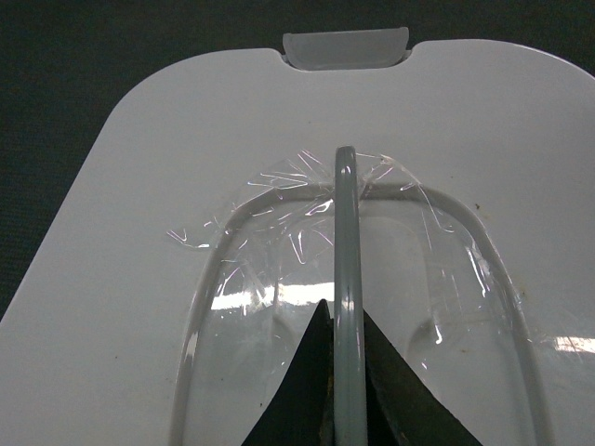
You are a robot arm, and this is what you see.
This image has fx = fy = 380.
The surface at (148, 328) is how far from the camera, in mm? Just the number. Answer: 119
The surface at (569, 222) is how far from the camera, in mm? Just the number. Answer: 124
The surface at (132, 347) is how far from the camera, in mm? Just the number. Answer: 117
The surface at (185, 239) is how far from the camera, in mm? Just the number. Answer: 135
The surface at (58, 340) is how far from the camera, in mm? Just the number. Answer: 121
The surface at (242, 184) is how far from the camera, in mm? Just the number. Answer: 148
